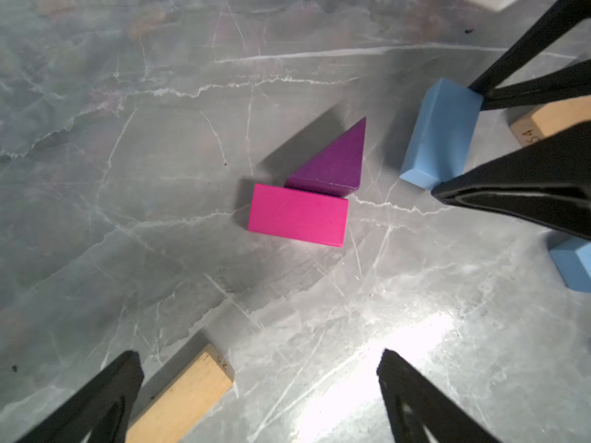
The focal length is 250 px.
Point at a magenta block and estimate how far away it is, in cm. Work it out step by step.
Position in the image: (288, 213)
Opposite edges: (251, 206), (346, 223)
Size in pixels = sqrt((346 - 251)**2 + (223 - 206)**2) = 97 px
Real size ~ 5.9 cm
Depth = focal length * real size / size in pixels = 250 * 5.9 / 97 = 15.2 cm
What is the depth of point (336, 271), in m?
0.167
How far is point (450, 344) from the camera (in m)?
0.163
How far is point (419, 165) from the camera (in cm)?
14.4
